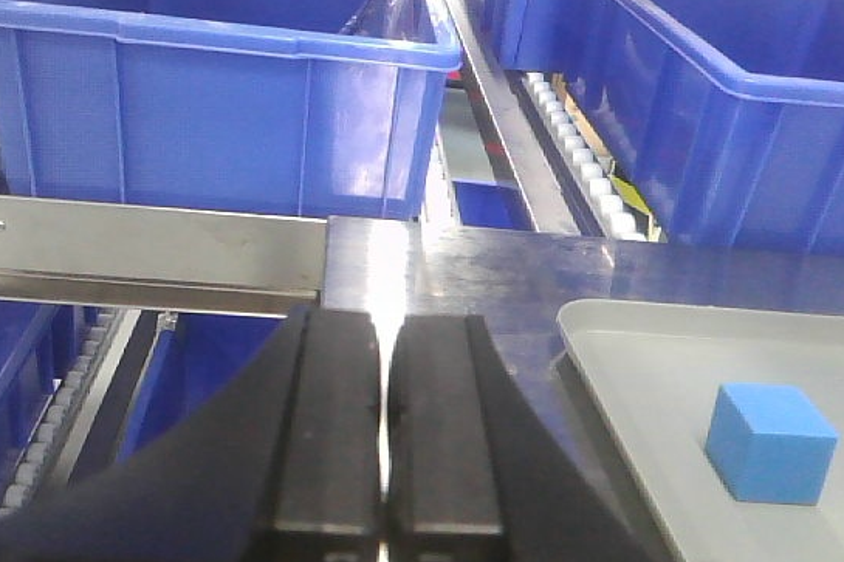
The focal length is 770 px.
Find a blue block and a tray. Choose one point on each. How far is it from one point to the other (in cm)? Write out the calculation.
Blue block: pixel (770, 442), depth ≈ 31.0 cm
Tray: pixel (621, 358), depth ≈ 41.6 cm
Difference in the image plane ≈ 2.6 cm
Depth difference = 41.6 − 31.0 = 10.6 cm
Distance = √(difference in the image plane² + depth difference²) = √(2.6² + 10.6²) = 10.9 cm
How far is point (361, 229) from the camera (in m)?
0.561
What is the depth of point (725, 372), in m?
0.414
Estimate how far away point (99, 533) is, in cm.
6.2
